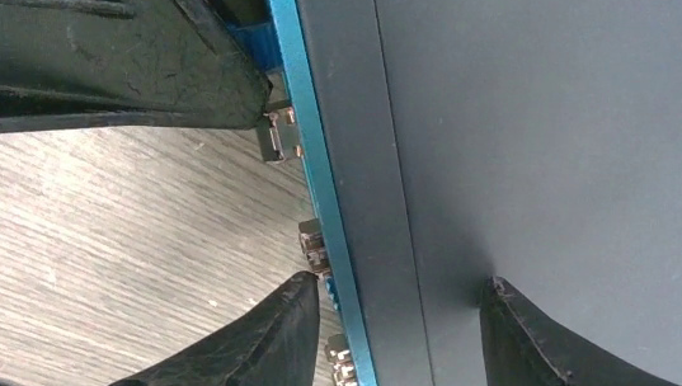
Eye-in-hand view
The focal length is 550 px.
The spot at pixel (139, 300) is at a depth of 7 inches.
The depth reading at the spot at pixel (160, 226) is 7 inches.
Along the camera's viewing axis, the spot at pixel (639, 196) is 6 inches out.
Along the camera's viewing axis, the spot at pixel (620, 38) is 5 inches out.
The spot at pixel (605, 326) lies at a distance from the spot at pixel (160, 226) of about 6 inches.
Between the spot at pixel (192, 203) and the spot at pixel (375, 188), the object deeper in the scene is the spot at pixel (192, 203).
